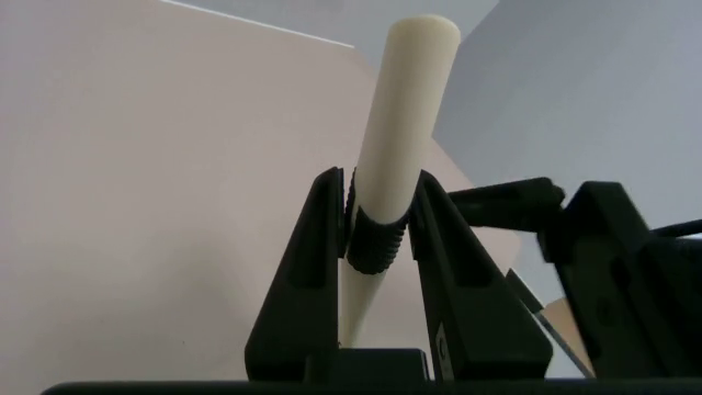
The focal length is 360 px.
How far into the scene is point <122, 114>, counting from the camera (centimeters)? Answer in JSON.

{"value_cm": 33.3}

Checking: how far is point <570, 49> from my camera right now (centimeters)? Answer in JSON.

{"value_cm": 86.5}

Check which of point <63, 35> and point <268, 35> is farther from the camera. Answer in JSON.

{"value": "point <268, 35>"}

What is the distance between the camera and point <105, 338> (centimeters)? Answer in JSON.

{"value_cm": 22.4}

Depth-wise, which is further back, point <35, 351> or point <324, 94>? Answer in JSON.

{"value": "point <324, 94>"}

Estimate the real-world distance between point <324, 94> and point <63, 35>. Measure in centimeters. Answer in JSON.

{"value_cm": 36.4}

